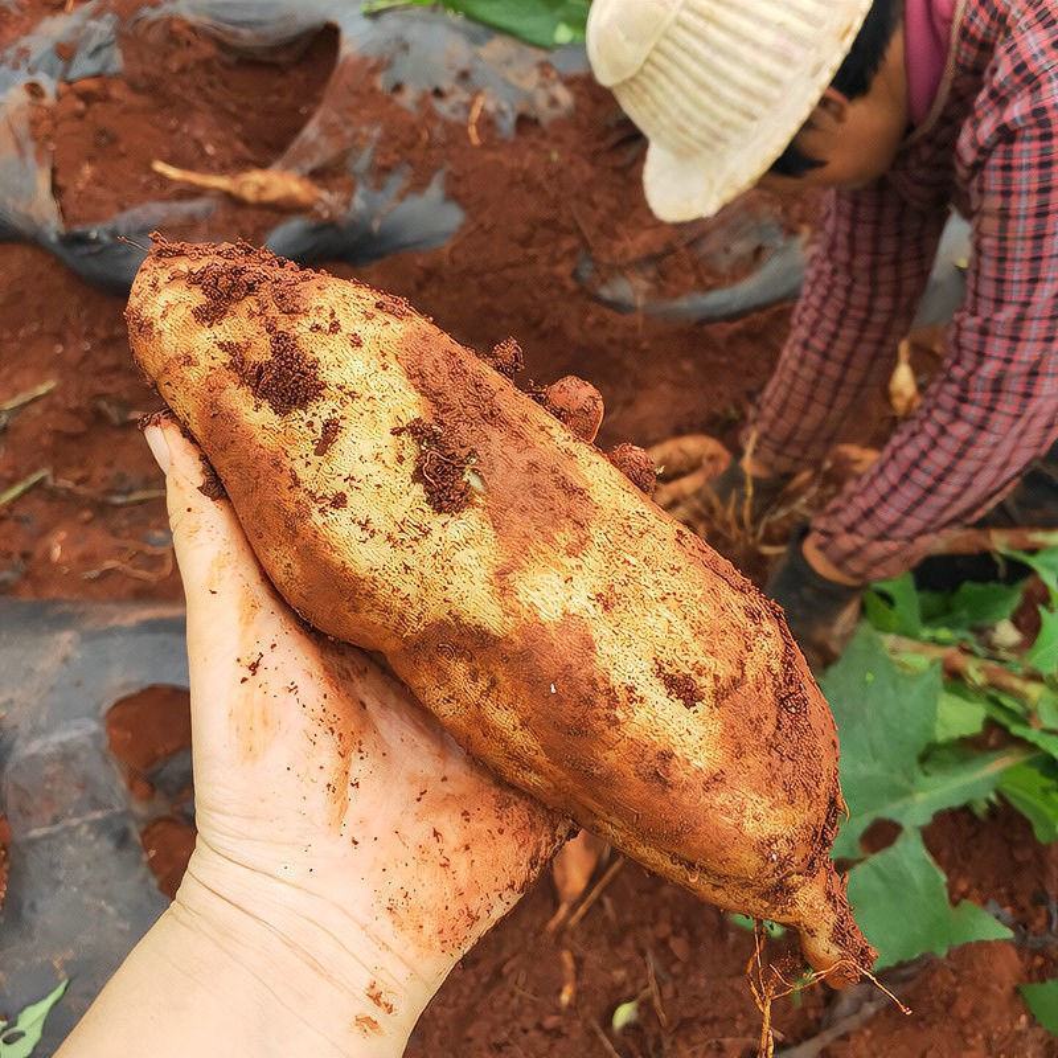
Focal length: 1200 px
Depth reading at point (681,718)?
About 28.7 cm.
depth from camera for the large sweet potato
About 28.8 cm.
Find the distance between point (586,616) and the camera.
About 28.8 cm.
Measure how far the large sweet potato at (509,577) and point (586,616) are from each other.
About 2.1 cm.
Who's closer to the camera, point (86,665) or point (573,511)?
Point (573,511).
